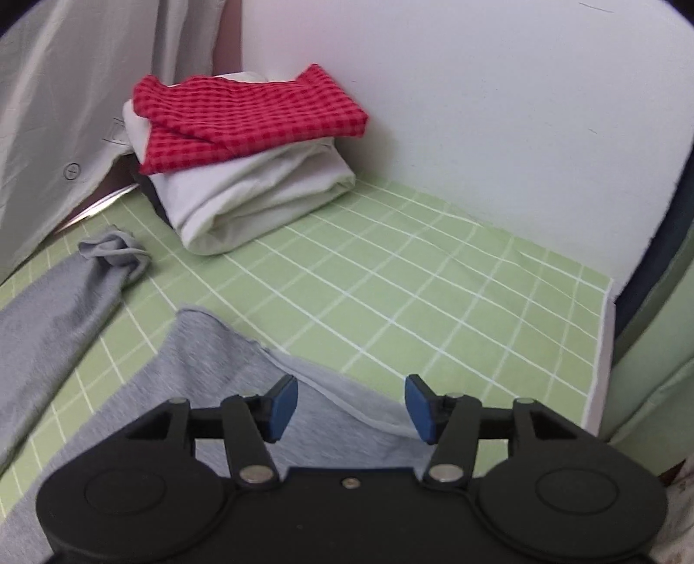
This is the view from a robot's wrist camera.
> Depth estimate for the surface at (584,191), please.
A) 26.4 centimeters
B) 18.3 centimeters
A
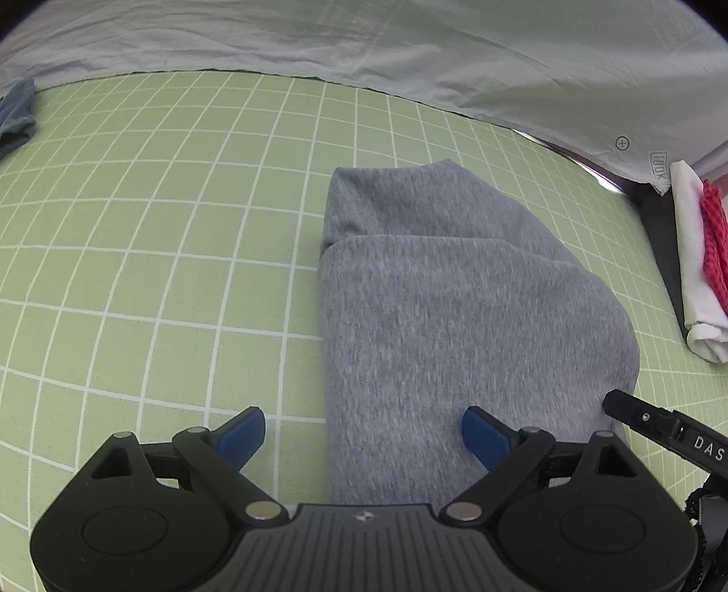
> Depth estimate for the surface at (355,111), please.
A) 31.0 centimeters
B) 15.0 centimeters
A
